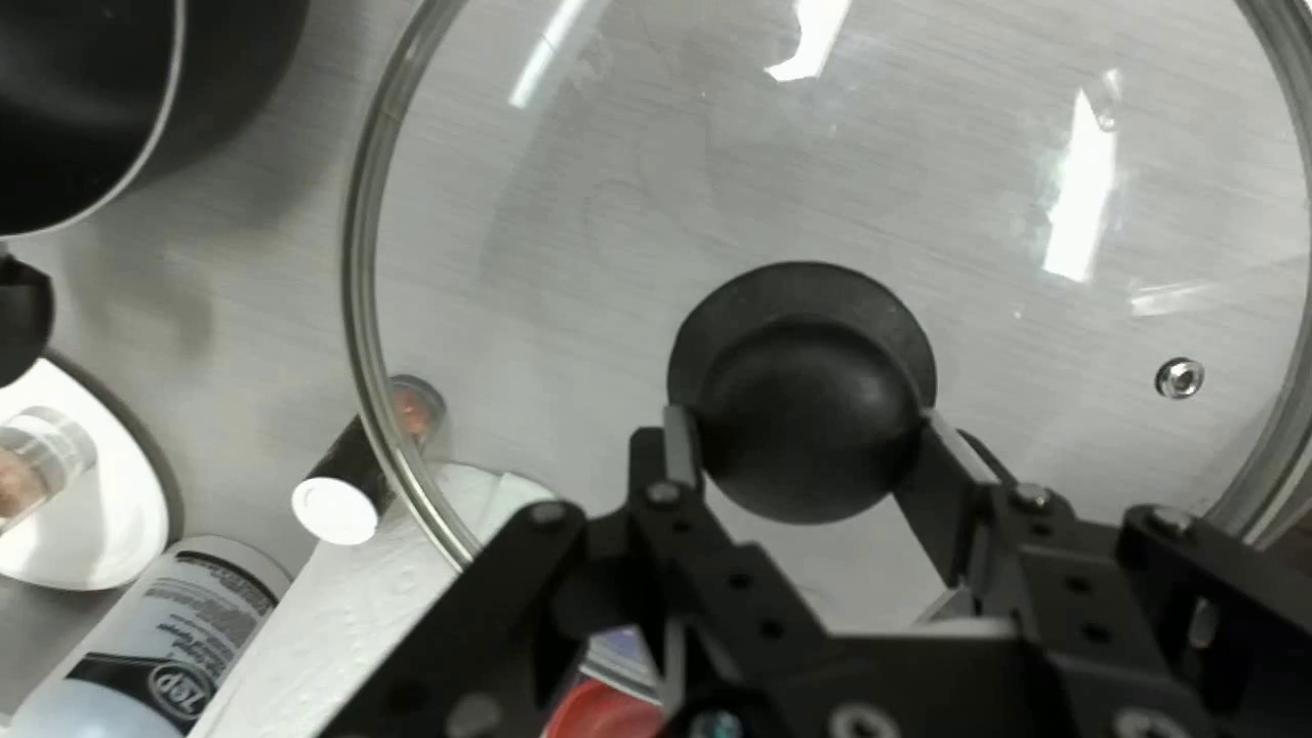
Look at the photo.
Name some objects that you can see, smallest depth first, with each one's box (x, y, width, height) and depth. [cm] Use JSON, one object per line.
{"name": "small spice shaker", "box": [291, 375, 155, 170], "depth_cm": 34.4}
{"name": "black pot", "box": [0, 0, 309, 385], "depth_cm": 34.9}
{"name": "small spice shaker", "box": [0, 407, 96, 127], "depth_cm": 44.3}
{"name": "white plate", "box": [0, 359, 168, 231], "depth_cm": 50.4}

